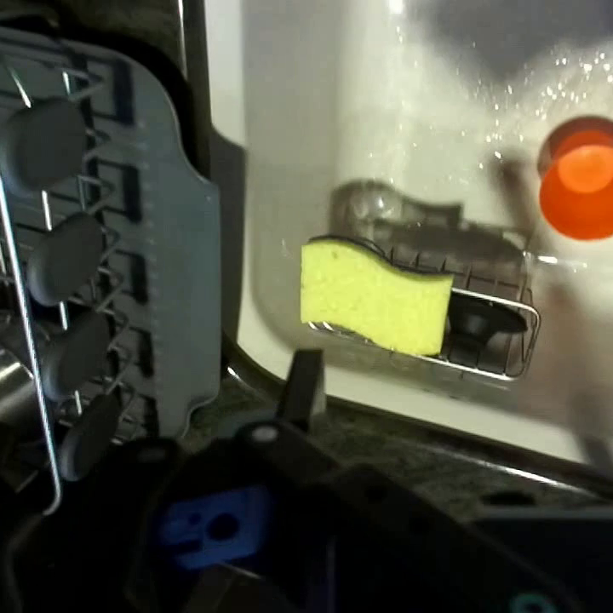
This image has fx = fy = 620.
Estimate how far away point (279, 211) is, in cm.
50.1
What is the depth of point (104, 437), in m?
0.396
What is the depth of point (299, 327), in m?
0.512
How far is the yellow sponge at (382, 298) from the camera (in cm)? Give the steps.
Real span ≈ 11.4 cm
Endpoints: (302, 273), (445, 318)
Span in the image = √((445 − 302)² + (318 − 273)²) = 150 px
Depth = focal length × real span / span in the image = 620 × 11.4 / 150 = 47.1 cm
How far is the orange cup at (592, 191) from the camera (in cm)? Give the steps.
Real span ≈ 8.9 cm
Endpoints: (577, 238), (610, 135)
Span in the image = √((610 − 577)² + (238 − 135)²) = 108 px
Depth = focal length × real span / span in the image = 620 × 8.9 / 108 = 51.1 cm
